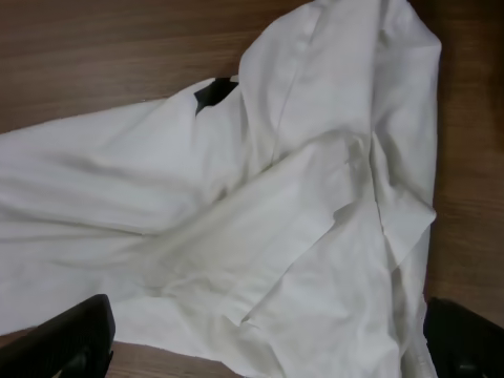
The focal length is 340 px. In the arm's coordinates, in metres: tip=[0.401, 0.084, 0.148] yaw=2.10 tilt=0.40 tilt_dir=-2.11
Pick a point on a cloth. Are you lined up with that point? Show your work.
Cloth: at (291, 210)
Going straight down, the gripper lands at: (317, 224)
Offset right in the image: about -0.018 m
Offset up in the image: about 0.008 m
Image right, in the arm's axes = (cos(yaw), sin(yaw)) = (cos(2.10), sin(2.10)) = (-0.505, 0.863)
Image up, in the arm's axes = (-sin(yaw), cos(yaw)) = (-0.863, -0.505)
Move = offset right * image right + offset up * image up = -0.018 * (-0.505, 0.863) + 0.008 * (-0.863, -0.505) = (0.002, -0.020) m
New position = tip + move = (0.401, 0.084) + (0.002, -0.020) = (0.403, 0.064) m
Distance to move = sqrt(0.002^2 + (-0.020)^2) = 0.02010 m
Lined up (within 0.02 m)? 0.02010 >= 0.02, so no
